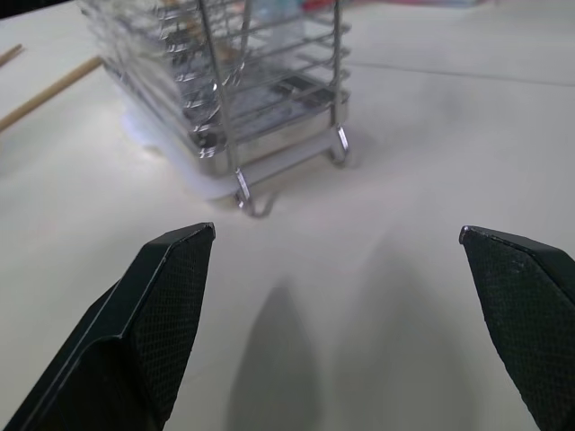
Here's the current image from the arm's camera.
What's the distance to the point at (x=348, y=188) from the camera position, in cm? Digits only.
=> 16.5
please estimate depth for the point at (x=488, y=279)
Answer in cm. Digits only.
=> 8.8
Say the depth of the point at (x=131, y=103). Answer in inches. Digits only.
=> 9.2
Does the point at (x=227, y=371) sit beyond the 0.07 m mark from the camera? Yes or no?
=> Yes.
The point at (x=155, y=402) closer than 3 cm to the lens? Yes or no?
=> No.
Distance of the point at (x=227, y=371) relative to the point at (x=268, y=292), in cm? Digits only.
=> 3.0
